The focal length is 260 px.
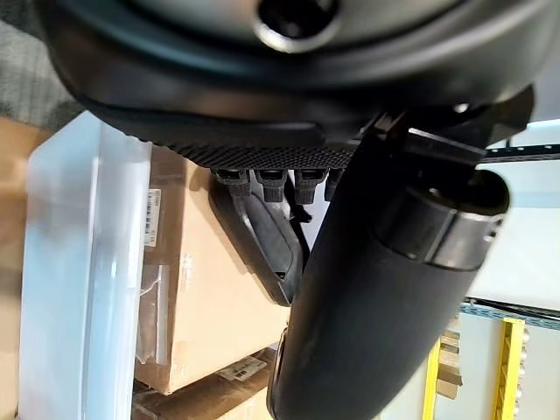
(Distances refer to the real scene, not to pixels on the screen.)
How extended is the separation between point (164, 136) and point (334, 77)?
1.73 inches

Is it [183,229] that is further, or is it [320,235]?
[183,229]

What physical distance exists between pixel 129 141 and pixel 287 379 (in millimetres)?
161

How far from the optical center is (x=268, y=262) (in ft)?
1.265

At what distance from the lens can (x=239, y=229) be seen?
35.0 centimetres

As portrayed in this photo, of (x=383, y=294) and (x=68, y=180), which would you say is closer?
(x=383, y=294)

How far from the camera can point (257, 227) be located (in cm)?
35.8

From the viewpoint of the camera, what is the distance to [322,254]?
7.6 cm

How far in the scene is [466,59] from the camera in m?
0.045

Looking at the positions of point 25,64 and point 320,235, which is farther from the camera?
point 25,64

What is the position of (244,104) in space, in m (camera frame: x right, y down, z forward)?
(-0.010, -0.025, 0.056)

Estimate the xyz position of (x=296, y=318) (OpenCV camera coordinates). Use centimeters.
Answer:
(0.1, 3.1, 8.7)

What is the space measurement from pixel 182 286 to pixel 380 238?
0.976 ft

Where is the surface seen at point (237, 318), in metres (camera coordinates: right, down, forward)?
(-0.081, 0.139, 0.383)

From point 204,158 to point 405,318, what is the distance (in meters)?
0.081

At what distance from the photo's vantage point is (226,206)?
0.332 m

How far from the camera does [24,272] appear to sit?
1.127 ft

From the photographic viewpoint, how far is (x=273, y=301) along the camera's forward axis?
445 millimetres

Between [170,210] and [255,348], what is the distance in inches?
9.98

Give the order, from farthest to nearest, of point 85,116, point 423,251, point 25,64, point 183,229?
point 25,64
point 183,229
point 85,116
point 423,251

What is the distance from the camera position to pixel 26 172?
35.6 cm

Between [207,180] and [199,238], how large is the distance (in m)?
0.071

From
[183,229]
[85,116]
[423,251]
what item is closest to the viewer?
[423,251]
